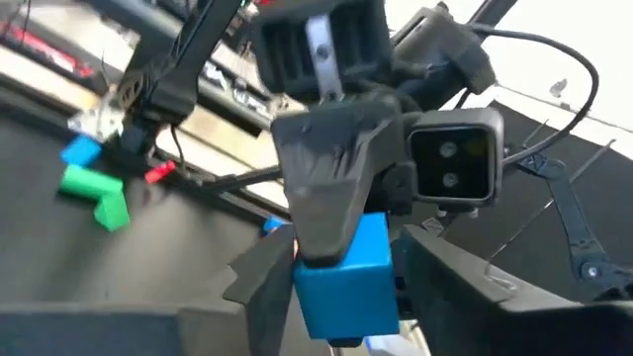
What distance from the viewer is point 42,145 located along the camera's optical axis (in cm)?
41.6

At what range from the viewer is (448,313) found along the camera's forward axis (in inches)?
2.93

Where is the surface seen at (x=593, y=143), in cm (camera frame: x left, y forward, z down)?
(-175.1, 202.2, -24.0)

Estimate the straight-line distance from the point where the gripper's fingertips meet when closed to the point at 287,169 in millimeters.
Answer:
34

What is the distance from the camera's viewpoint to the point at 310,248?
9.2 cm

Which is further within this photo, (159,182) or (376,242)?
(159,182)

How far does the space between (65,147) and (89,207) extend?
0.12 m

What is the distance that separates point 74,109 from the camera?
491mm

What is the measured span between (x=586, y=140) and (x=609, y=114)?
58.2 cm

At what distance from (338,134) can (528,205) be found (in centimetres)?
253.3

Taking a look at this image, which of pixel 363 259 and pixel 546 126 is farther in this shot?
pixel 546 126

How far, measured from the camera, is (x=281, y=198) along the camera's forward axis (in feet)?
2.29

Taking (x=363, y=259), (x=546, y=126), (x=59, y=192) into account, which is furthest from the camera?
(x=546, y=126)

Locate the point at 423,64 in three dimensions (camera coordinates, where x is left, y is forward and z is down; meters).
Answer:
(-0.068, 0.208, -0.076)

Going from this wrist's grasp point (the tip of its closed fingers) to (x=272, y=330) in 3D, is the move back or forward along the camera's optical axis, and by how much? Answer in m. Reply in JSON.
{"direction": "back", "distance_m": 0.032}

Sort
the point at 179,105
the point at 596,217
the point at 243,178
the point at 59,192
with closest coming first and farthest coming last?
1. the point at 59,192
2. the point at 179,105
3. the point at 243,178
4. the point at 596,217

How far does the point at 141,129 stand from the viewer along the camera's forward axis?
19.12 inches

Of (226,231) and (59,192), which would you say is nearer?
(59,192)

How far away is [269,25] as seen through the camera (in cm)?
13.8

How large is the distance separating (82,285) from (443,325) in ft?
1.17

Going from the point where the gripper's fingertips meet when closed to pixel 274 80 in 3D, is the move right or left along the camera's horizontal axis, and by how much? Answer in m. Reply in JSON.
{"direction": "left", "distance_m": 0.031}

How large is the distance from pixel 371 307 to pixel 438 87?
0.16 meters

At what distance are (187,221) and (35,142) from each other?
0.703ft

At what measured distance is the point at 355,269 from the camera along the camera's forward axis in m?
0.09

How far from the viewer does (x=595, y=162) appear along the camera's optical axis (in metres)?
1.96

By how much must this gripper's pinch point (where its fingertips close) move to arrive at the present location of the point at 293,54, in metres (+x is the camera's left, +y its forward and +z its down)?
(0.022, 0.037, -0.077)

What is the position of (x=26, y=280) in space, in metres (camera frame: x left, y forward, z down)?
(0.263, 0.285, 0.089)
